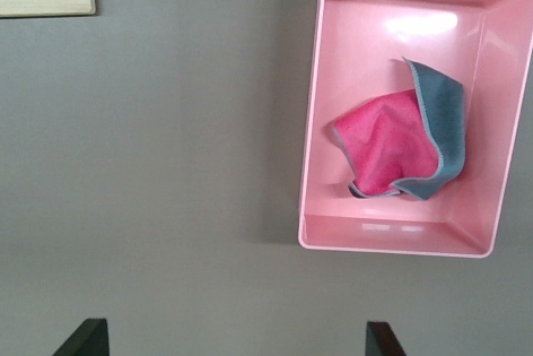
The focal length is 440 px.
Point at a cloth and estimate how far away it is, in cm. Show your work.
Location: (403, 142)
Edge pixels: (349, 185), (463, 93)
Apparent span = sqrt((463 - 349)^2 + (185 - 93)^2) = 146 px
True span ≈ 18.9 cm
Distance from the camera = focal length * true span / apparent span = 440 * 18.9 / 146 = 57.0 cm
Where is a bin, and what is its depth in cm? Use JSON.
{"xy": [414, 239], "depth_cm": 57.2}
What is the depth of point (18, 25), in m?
0.55
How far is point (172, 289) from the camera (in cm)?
64.0
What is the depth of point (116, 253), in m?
0.62
